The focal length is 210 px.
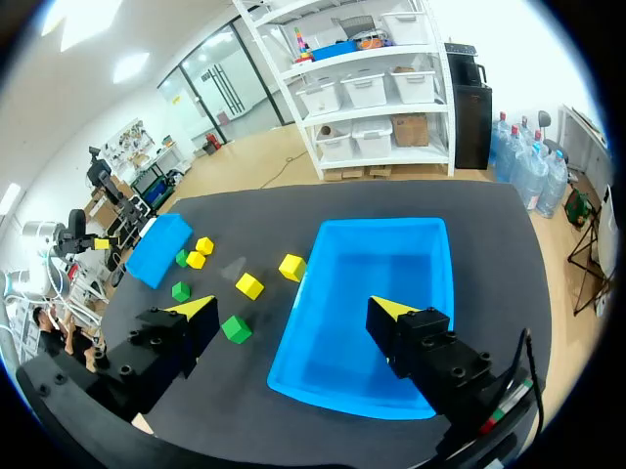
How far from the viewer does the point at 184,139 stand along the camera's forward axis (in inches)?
173.85

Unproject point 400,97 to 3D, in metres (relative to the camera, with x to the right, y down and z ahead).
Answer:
(0.638, -0.840, 1.016)

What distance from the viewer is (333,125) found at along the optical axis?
139.1cm

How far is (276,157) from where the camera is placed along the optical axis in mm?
2467

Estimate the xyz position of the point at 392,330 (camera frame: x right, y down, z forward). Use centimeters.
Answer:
(4.0, 4.5, 7.5)

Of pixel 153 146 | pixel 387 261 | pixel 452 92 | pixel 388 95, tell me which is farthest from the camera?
pixel 153 146

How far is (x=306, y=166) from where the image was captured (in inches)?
79.89

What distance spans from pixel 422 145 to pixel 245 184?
1843 mm

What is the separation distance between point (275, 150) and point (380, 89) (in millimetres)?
1828

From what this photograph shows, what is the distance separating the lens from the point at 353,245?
0.301 metres

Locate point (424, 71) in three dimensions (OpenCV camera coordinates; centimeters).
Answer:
(73.7, -93.0, 79.0)

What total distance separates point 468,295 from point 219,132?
4.838 metres

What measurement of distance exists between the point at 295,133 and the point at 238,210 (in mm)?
2670

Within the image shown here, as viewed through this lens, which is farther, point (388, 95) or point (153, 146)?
point (153, 146)

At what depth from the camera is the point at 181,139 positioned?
171.43 inches

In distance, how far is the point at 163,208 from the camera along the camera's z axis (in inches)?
123.53

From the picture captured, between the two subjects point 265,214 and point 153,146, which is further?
point 153,146

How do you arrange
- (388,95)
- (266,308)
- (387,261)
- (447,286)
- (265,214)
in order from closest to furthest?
(447,286)
(387,261)
(266,308)
(265,214)
(388,95)

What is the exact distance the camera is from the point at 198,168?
3.803 meters

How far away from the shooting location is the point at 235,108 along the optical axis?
3485mm

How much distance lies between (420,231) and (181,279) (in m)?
0.524

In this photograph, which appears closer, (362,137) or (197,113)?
(362,137)

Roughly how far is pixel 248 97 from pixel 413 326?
411.8 centimetres
